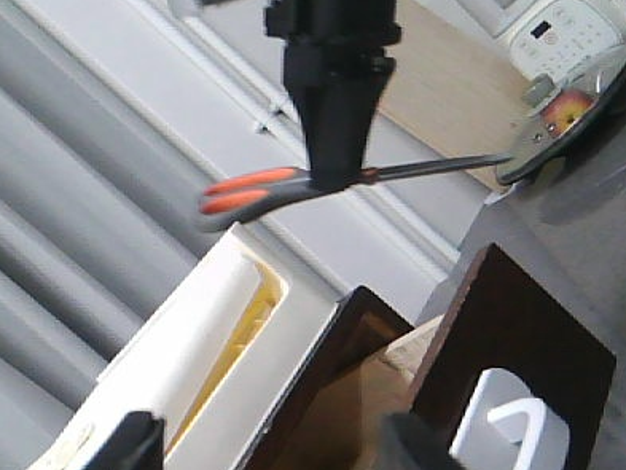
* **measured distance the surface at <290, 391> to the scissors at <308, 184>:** 5.1 inches
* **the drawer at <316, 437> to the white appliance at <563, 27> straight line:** 34.6 inches
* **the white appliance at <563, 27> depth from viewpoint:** 45.2 inches
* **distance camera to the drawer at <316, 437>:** 18.0 inches
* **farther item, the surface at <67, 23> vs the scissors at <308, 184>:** the surface at <67, 23>
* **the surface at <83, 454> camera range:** 14.1 inches
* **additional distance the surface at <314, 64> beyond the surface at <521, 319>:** 2.9 inches
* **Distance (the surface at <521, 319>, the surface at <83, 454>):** 8.1 inches
